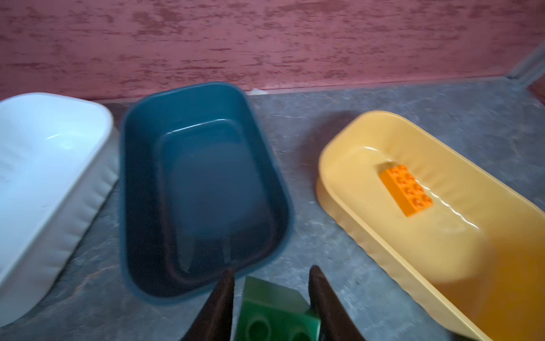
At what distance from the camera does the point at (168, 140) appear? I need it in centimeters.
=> Approximately 30 cm
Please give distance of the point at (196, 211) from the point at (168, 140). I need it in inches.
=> Approximately 5 in
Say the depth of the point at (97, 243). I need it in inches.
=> Approximately 9 in
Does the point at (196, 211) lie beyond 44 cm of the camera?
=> Nope
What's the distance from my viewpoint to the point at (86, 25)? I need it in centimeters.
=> Approximately 27 cm
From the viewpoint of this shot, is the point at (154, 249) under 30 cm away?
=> Yep
